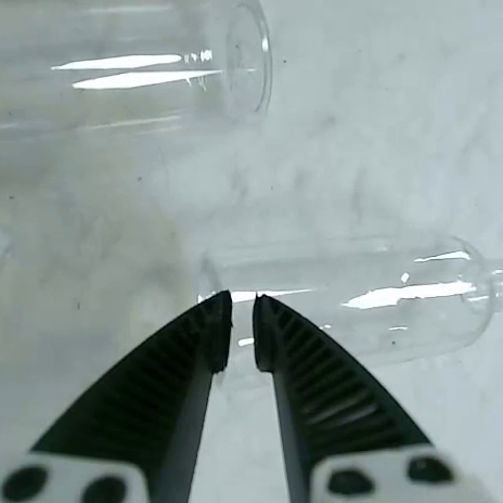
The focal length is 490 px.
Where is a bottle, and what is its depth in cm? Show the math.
Position in the image: (398, 298)
Endpoints: (358, 239), (364, 358)
Size in the image = √((364 - 358)² + (358 - 239)²) = 119 px
Actual size ≈ 5.2 cm
Depth = focal length · actual size / size in the image = 490 · 5.2 / 119 = 21.4 cm
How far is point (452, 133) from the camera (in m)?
0.231
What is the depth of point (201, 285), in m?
0.191
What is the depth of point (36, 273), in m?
0.173
